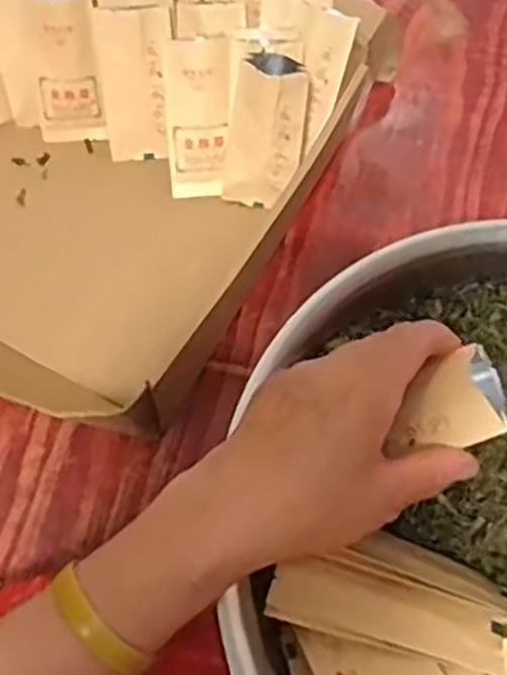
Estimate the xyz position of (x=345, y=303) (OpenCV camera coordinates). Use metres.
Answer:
(0.050, -0.019, 0.425)

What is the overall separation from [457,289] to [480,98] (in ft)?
0.713

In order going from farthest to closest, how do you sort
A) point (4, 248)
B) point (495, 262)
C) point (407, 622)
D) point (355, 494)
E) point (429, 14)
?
1. point (429, 14)
2. point (4, 248)
3. point (495, 262)
4. point (407, 622)
5. point (355, 494)

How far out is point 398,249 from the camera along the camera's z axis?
1.390 feet

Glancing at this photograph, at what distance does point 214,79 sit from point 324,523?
31.1cm

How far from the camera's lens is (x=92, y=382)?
495 mm

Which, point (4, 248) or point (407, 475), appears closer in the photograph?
point (407, 475)

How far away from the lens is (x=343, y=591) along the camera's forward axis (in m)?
0.382

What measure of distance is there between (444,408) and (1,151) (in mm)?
372

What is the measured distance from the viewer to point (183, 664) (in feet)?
1.236

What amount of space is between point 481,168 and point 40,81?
0.326 metres

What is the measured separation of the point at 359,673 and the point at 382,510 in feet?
0.272

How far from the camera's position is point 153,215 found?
542 millimetres

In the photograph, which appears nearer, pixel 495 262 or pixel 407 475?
pixel 407 475

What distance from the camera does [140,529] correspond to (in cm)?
34.7

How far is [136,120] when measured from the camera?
549 millimetres

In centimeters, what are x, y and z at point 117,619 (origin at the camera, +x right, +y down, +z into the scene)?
(-5.7, 11.6, 33.5)

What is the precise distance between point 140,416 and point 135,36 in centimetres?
25.2

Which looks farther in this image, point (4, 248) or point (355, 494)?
point (4, 248)

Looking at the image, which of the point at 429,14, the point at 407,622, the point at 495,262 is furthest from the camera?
the point at 429,14

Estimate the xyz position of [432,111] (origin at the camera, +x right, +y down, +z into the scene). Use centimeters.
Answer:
(13.8, -17.6, 59.0)

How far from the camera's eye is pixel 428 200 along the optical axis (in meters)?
0.560

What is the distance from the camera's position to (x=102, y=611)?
0.338 metres
